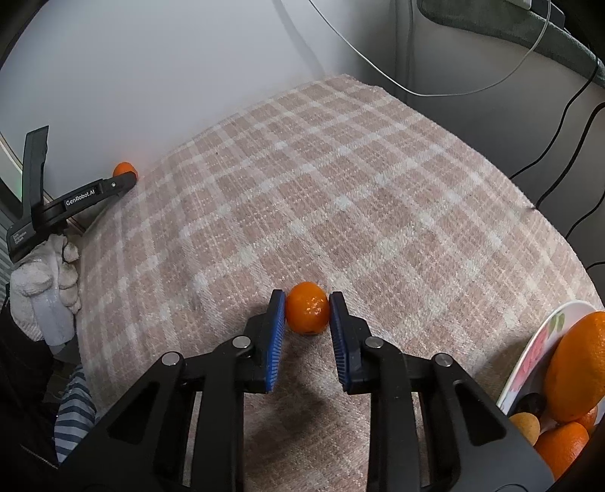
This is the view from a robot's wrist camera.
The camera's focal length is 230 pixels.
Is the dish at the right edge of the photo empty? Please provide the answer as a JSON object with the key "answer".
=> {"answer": "no"}
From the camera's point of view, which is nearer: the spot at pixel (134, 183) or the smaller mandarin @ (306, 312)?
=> The smaller mandarin @ (306, 312)
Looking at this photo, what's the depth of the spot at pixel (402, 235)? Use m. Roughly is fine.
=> 0.15 meters
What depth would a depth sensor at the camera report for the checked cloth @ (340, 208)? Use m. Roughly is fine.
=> 0.17 meters
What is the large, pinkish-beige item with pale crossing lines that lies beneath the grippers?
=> A checked cloth
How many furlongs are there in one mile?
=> There are eight furlongs in one mile.
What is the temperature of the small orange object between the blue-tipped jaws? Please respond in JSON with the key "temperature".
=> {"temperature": "cannot be determined from the photo"}
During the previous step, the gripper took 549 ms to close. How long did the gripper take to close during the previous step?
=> 549 ms
